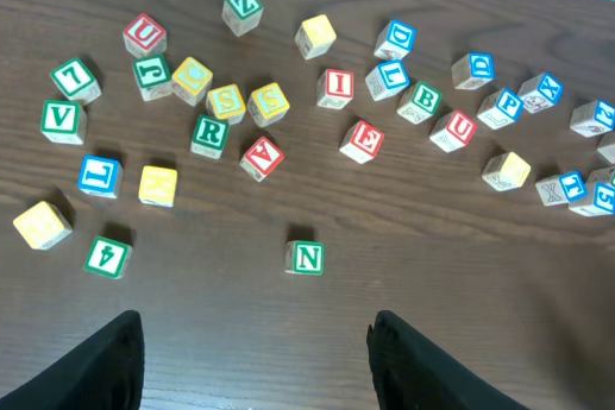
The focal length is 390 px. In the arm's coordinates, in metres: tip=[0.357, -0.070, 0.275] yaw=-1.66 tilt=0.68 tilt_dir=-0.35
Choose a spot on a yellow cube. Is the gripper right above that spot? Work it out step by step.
Yellow cube: at (159, 177)
Going straight down, the gripper lands at: (189, 288)
Offset right in the picture ≈ -0.032 m
Offset up in the picture ≈ 0.098 m
Picture right, in the arm's axes = (cos(yaw), sin(yaw)) = (cos(-1.66), sin(-1.66)) = (-0.089, -0.996)
Picture up, in the arm's axes = (-sin(yaw), cos(yaw)) = (0.996, -0.089)
Move = offset right × picture right + offset up × picture up = -0.032 × (-0.089, -0.996) + 0.098 × (0.996, -0.089) = (0.100, 0.023) m
Target = tip + move = (0.357, -0.070) + (0.100, 0.023) = (0.457, -0.047) m
Distance to move = √(0.100² + 0.023²) = 0.103 m
Lined up (within 0.02 m)? 0.103 ≥ 0.02, so no
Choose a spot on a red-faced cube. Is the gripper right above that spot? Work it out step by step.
Red-faced cube: at (363, 140)
Going straight down, the gripper lands at: (189, 288)
Offset right in the picture ≈ 0.166 m
Offset up in the picture ≈ 0.148 m
Picture right, in the arm's axes = (cos(yaw), sin(yaw)) = (cos(-1.66), sin(-1.66)) = (-0.089, -0.996)
Picture up, in the arm's axes = (-sin(yaw), cos(yaw)) = (0.996, -0.089)
Move = offset right × picture right + offset up × picture up = 0.166 × (-0.089, -0.996) + 0.148 × (0.996, -0.089) = (0.133, -0.179) m
Target = tip + move = (0.357, -0.070) + (0.133, -0.179) = (0.490, -0.249) m
Distance to move = √(0.133² + (-0.179)²) = 0.223 m
Lined up (within 0.02 m)? 0.223 ≥ 0.02, so no
